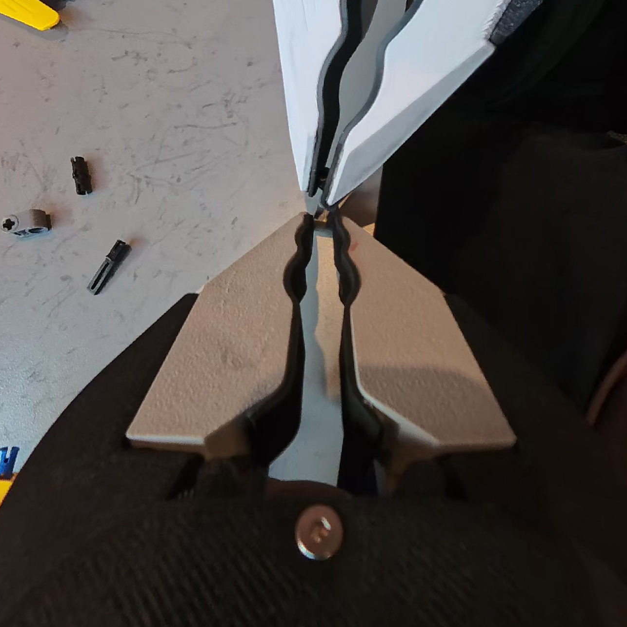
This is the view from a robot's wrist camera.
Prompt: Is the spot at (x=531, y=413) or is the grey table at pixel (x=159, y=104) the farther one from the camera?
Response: the grey table at pixel (x=159, y=104)

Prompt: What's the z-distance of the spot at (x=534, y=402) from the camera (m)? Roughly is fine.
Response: about 0.07 m

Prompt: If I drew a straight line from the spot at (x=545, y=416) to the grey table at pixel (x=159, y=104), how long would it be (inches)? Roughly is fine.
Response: about 7 in

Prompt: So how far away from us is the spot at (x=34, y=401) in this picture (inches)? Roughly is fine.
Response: about 6 in

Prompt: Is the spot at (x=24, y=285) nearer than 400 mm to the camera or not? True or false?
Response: true

